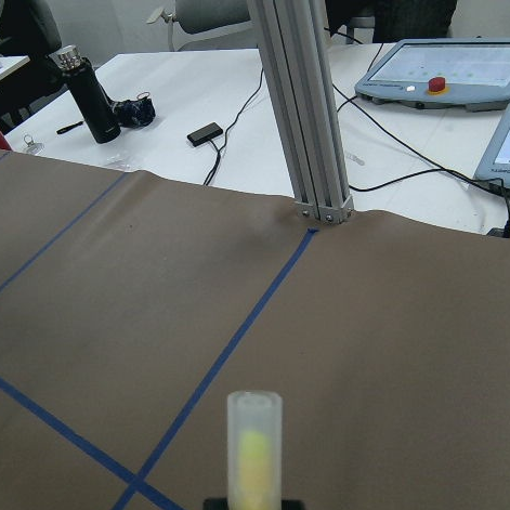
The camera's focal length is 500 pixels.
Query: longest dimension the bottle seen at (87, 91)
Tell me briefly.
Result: The longest side of the bottle seen at (87, 91) is approximately 9.0in.
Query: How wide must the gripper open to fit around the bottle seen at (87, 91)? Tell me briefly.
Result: Edge to edge, the bottle seen at (87, 91) spans 2.7in.
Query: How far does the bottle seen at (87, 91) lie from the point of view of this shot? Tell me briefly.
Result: The bottle seen at (87, 91) is at a depth of 46.1in.
